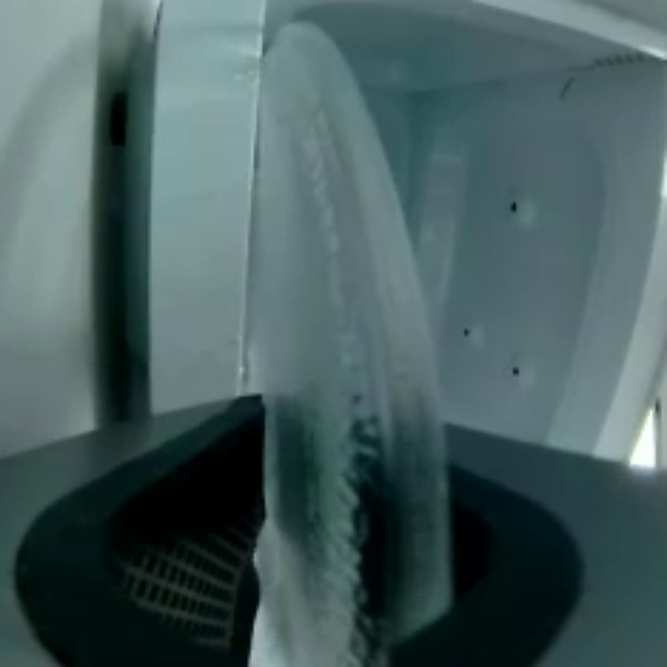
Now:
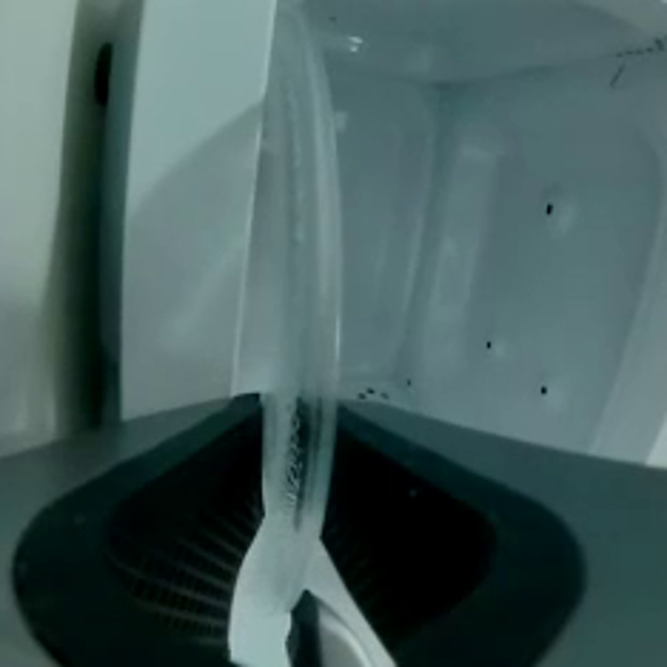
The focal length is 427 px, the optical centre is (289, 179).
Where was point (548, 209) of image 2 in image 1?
[512, 207]
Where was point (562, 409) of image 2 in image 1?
[532, 387]
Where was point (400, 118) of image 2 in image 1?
[377, 125]
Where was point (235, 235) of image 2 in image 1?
[235, 250]
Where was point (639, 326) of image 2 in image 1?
[591, 311]
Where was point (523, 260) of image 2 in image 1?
[492, 254]
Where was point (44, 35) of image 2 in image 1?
[75, 98]
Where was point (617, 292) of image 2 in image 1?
[572, 281]
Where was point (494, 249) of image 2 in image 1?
[467, 244]
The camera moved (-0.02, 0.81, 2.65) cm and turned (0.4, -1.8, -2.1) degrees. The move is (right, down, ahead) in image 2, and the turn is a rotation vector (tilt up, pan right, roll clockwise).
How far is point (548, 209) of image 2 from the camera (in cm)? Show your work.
In image 1: (512, 207)
Lens distortion: too large to triangulate
Depth by eye ≈ 24.8 cm
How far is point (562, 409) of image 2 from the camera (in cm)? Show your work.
In image 1: (532, 387)
Lens distortion: too large to triangulate
Depth by eye ≈ 20.4 cm
